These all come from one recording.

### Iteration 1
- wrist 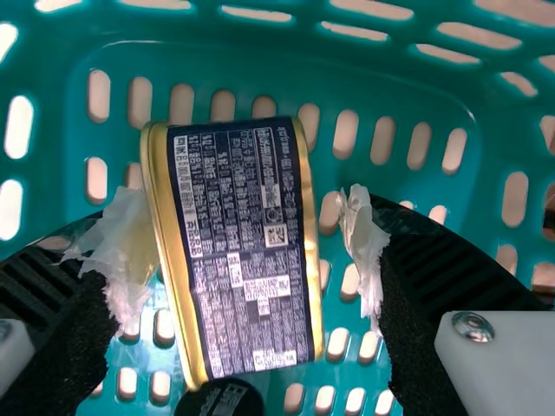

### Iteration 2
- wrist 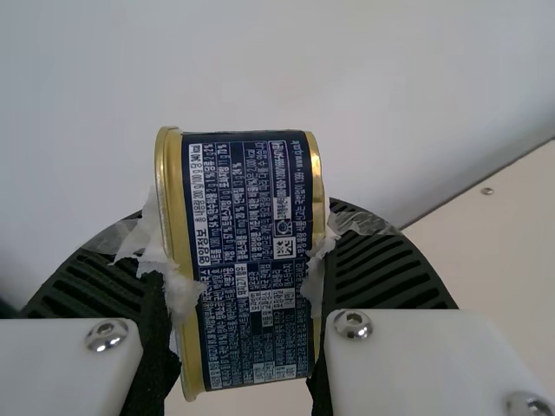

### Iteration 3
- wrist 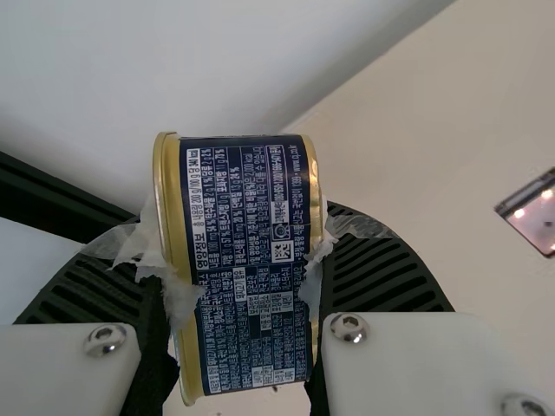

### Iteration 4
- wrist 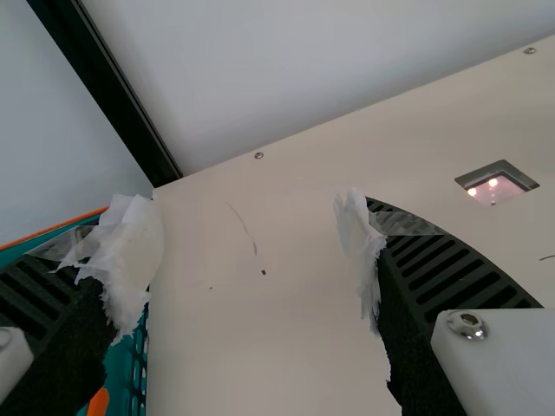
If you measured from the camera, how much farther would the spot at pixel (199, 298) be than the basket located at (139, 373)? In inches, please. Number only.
2.0
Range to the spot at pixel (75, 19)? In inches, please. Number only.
14.0
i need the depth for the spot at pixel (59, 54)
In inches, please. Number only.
16.1
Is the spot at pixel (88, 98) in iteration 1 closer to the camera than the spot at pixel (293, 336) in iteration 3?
Nope.
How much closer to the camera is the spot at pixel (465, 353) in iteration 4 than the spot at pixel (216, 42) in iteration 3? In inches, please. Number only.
9.9
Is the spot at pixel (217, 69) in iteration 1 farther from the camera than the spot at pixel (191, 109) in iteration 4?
Nope.
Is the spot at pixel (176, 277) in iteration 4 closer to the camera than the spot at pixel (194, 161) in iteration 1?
Nope.
